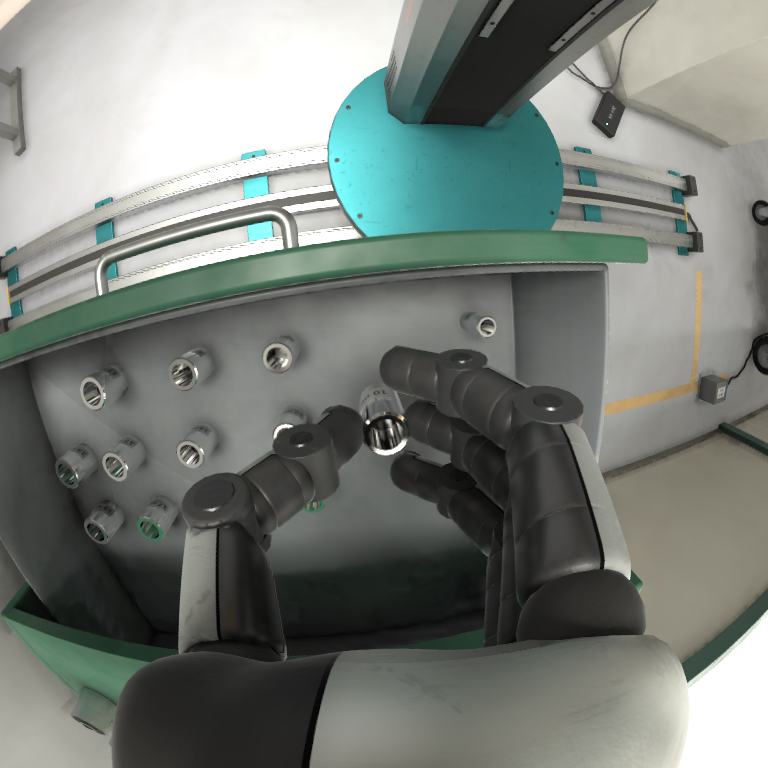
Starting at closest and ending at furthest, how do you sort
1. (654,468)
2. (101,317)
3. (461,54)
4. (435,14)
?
1. (101,317)
2. (435,14)
3. (461,54)
4. (654,468)

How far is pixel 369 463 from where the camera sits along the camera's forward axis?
283 millimetres

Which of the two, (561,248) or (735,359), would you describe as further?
(735,359)

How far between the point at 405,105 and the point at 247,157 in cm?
43.7

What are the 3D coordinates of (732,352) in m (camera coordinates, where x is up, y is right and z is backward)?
(0.135, 1.495, -0.996)

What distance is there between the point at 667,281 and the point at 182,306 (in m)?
1.298

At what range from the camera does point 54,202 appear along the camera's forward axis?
1.995 feet

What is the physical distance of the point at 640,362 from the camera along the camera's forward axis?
93.9cm

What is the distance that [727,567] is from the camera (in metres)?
0.503

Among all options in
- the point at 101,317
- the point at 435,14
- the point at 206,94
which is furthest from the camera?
the point at 206,94

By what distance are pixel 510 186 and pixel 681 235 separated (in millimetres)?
805

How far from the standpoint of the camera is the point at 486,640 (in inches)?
2.83

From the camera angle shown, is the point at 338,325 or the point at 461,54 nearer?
the point at 338,325

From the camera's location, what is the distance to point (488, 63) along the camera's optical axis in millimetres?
293

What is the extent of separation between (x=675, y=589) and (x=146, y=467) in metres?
1.010

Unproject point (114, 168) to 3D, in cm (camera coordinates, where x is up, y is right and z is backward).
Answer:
(56.8, -71.1, -62.2)

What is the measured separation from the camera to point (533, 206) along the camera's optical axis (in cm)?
54.3

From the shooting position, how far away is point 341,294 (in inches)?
9.63

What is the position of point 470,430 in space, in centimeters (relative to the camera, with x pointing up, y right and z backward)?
(-1.5, 2.8, -11.0)

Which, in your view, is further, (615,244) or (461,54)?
(461,54)

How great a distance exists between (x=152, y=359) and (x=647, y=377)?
128.1cm

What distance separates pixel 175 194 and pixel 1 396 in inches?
25.93

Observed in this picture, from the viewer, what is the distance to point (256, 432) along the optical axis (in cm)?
26.5
